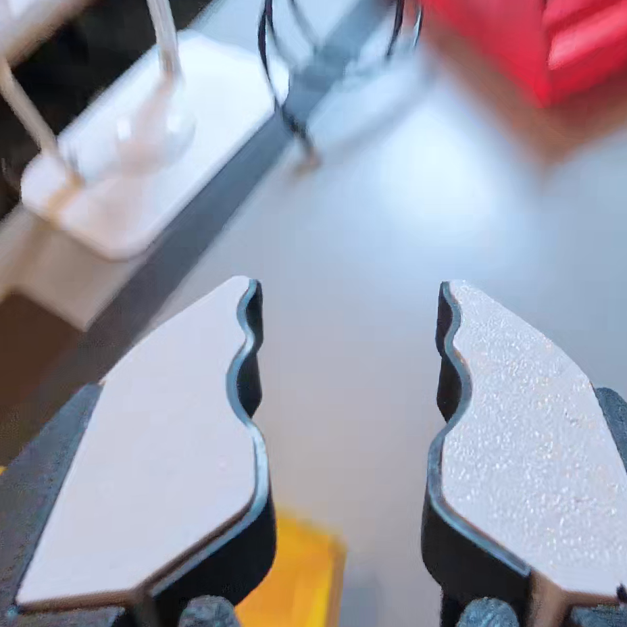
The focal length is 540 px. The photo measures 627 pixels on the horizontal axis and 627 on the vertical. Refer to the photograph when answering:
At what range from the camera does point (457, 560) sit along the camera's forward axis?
0.070 m

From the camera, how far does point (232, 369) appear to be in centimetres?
9.8

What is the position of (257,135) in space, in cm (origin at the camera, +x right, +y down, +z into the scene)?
(-4.4, -15.1, 46.7)

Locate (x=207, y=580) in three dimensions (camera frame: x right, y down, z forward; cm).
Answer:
(-1.3, 3.3, 6.8)

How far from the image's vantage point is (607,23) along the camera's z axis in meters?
0.350

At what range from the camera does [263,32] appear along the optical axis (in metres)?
0.493

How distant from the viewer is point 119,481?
77mm

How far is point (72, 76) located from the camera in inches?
74.97

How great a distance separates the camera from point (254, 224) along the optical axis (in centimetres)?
41.9

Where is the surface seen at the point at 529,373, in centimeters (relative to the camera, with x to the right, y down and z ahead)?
(3.8, 1.0, 9.3)

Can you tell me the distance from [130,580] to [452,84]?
0.451 m

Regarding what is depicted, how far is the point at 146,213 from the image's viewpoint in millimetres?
451

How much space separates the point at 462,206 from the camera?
0.375 meters
